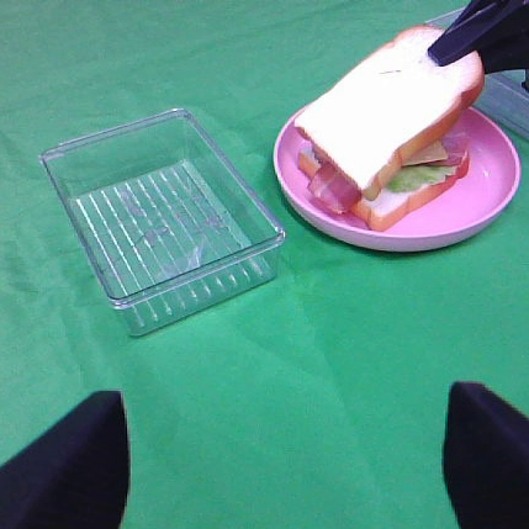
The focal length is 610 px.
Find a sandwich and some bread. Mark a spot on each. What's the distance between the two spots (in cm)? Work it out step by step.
Sandwich: at (385, 151), depth ≈ 46.0 cm
Bread: at (398, 101), depth ≈ 46.9 cm
Difference across the image ≈ 4.1 cm
Depth difference = 46.9 − 46.0 = 0.9 cm
Straight-line distance = √(difference across the image² + depth difference²) = √(4.1² + 0.9²) = 4.2 cm
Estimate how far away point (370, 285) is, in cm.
47.2
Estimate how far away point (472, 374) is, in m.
0.418
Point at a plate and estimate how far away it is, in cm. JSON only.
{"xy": [461, 212], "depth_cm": 51.8}
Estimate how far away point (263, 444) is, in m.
0.384
